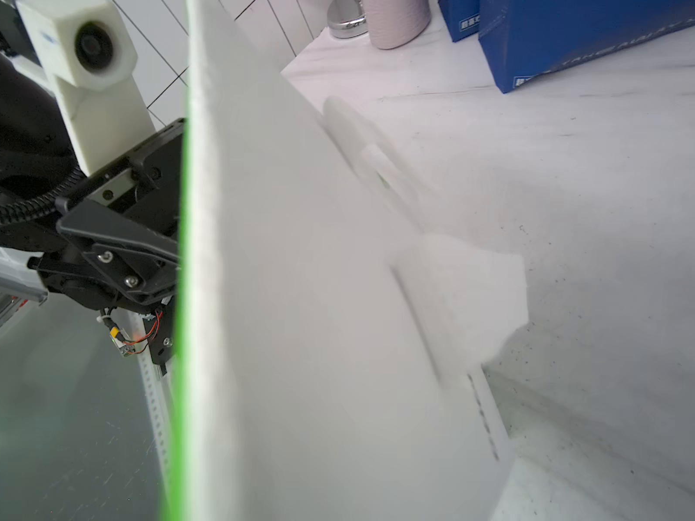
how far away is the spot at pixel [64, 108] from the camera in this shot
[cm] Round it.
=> 15 cm
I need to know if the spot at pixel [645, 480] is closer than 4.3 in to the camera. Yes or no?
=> no
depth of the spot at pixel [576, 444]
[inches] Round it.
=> 8 in
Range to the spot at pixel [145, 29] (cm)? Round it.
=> 49 cm
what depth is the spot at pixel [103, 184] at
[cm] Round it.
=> 17 cm
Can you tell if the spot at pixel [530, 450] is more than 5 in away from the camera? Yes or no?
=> yes
